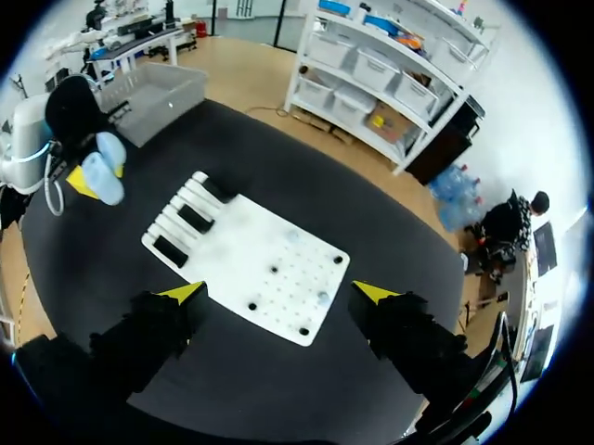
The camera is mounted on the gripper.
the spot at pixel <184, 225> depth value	27.0cm
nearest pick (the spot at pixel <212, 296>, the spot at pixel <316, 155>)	The spot at pixel <212, 296>
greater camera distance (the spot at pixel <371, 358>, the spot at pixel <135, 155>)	The spot at pixel <135, 155>
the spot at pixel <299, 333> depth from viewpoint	23.8cm
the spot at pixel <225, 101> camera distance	157.4cm
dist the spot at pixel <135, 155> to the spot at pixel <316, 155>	39.4cm
